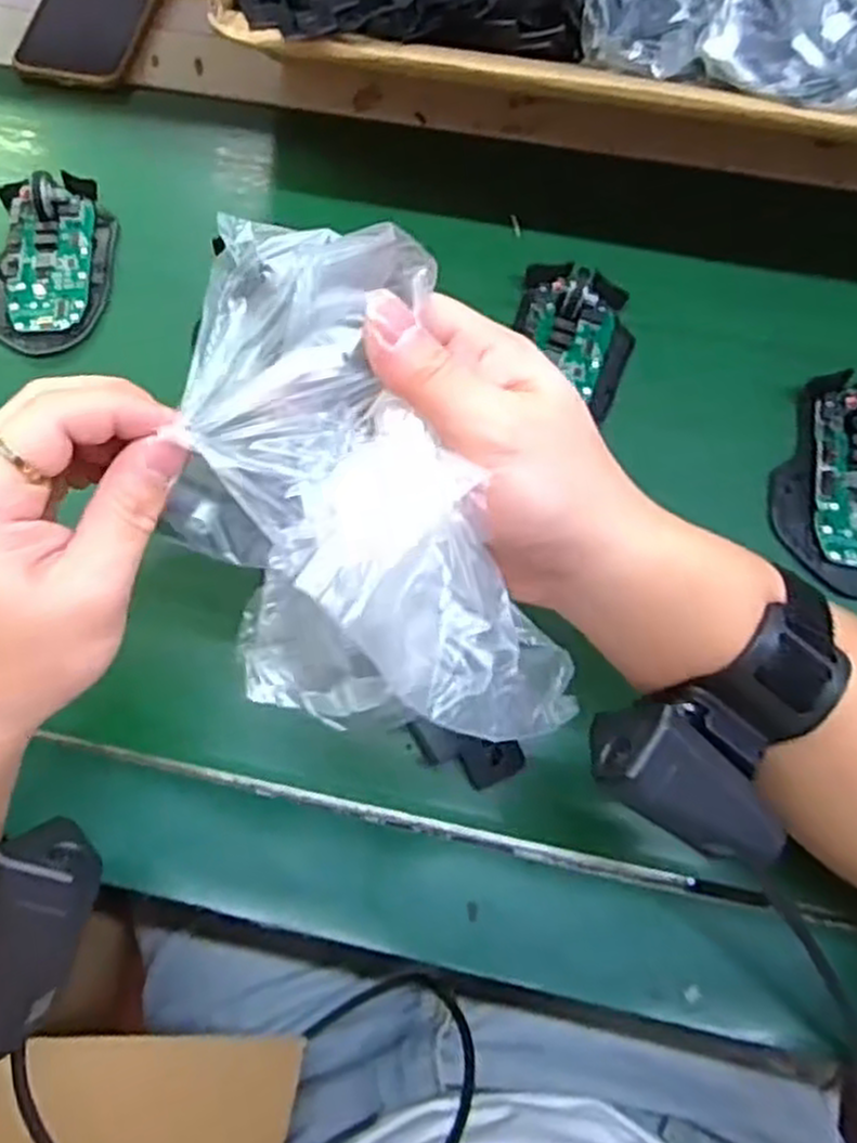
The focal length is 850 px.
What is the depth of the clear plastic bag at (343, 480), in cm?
29.4
